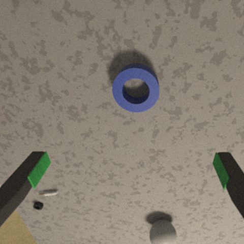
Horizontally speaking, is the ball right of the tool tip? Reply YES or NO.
YES
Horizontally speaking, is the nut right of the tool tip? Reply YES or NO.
NO
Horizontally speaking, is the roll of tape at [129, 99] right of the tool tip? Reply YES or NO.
NO
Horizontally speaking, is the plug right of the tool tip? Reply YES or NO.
NO
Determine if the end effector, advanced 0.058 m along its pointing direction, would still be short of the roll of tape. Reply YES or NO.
YES
